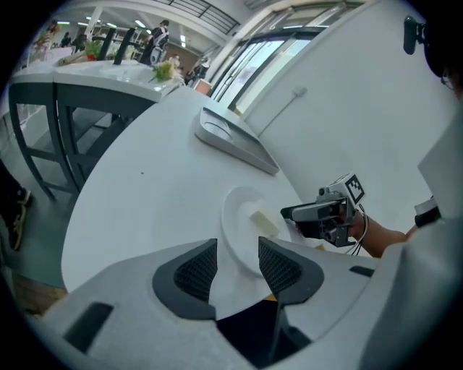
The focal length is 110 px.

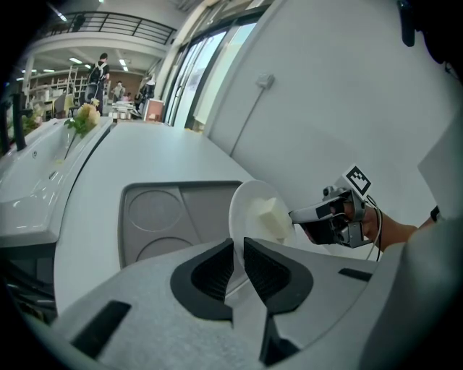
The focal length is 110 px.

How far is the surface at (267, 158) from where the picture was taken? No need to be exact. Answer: I'd say 0.59 meters.
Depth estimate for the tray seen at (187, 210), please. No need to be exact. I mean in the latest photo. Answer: 0.20 meters.
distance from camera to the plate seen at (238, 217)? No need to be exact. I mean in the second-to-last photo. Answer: The depth is 0.16 meters.
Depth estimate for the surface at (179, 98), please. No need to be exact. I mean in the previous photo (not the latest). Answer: 0.36 meters.
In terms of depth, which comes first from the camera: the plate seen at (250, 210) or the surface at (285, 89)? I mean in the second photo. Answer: The plate seen at (250, 210) is nearer the lens.
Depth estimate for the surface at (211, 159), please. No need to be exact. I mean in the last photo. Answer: Depth: 0.48 meters.
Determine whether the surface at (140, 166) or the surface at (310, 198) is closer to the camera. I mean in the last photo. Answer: The surface at (140, 166).
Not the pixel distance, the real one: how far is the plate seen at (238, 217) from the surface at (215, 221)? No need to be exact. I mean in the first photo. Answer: Roughly 0.04 meters in a straight line.
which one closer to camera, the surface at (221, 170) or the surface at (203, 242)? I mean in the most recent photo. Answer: The surface at (203, 242), I think.
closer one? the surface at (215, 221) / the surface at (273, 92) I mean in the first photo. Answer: The surface at (215, 221), by the look of it.
